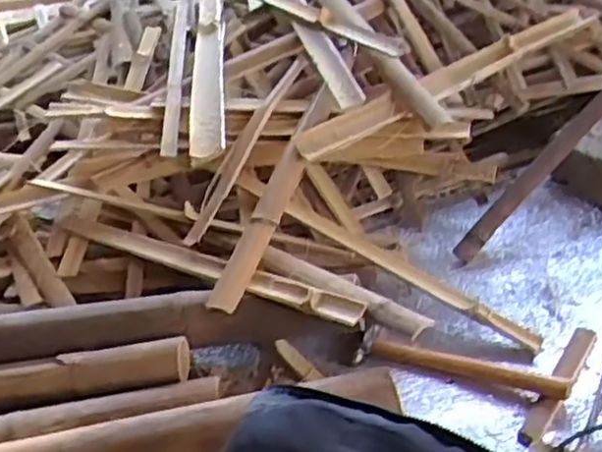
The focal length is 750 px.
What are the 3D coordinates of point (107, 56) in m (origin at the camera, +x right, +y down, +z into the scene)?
(-0.343, -0.301, 1.345)

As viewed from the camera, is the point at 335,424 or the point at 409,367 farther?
the point at 409,367

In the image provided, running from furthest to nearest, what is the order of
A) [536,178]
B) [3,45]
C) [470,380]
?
[3,45], [536,178], [470,380]

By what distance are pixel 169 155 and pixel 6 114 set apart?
454 mm

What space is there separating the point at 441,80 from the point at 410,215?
0.694 ft

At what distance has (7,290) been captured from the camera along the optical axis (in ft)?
3.51

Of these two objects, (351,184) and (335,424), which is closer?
(335,424)

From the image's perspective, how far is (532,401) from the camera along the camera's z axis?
80.4cm

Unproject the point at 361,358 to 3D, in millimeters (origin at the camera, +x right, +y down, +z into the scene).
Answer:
(74, 161, 911)

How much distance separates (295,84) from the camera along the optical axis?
1.14 metres

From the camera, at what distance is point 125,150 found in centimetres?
110.8

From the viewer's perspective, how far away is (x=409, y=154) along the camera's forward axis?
3.450 ft

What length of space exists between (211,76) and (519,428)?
0.68 metres

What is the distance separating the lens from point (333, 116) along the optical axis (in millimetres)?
1046

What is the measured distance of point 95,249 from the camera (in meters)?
1.08

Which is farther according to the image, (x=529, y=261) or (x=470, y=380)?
(x=529, y=261)

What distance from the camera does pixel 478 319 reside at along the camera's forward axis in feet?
2.94

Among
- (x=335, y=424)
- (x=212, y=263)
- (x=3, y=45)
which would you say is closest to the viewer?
(x=335, y=424)

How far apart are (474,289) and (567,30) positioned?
45.5 centimetres

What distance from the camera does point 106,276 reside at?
3.458ft

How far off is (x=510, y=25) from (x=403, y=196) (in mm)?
359

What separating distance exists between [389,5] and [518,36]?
8.90 inches

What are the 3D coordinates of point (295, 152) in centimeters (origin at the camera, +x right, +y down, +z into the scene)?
(-0.8, -9.9, 101.7)
